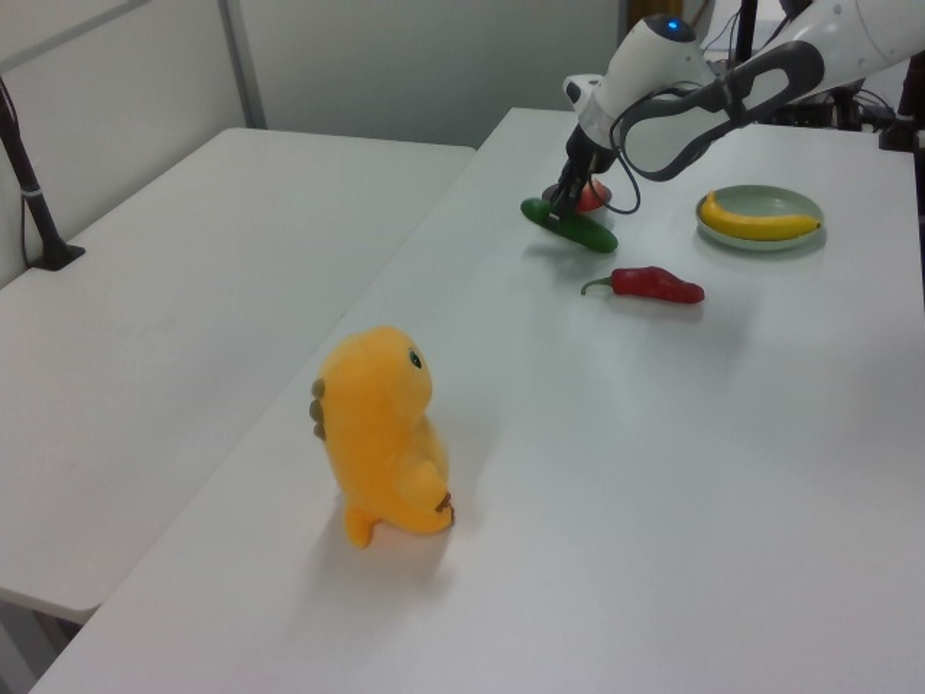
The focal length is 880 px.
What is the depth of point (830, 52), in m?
0.96
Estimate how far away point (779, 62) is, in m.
0.97
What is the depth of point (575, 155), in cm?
126.8
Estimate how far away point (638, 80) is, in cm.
114.1
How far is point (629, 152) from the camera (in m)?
1.10
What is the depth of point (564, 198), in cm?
128.8
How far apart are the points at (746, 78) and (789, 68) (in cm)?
4.8
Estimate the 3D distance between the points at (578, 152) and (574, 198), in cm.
6.6
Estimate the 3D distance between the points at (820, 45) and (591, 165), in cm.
37.5
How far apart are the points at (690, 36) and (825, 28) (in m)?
0.20
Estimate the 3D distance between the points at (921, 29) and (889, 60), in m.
0.05
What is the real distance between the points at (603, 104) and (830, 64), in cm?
31.2
